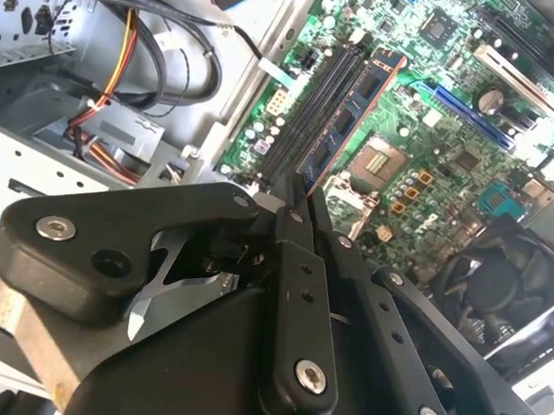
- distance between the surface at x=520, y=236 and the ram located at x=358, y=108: 8 inches.
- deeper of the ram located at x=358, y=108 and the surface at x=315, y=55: The surface at x=315, y=55.
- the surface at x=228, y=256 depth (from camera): 4 inches.
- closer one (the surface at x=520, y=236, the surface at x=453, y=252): The surface at x=520, y=236.
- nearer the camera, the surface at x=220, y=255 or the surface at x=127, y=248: The surface at x=127, y=248.
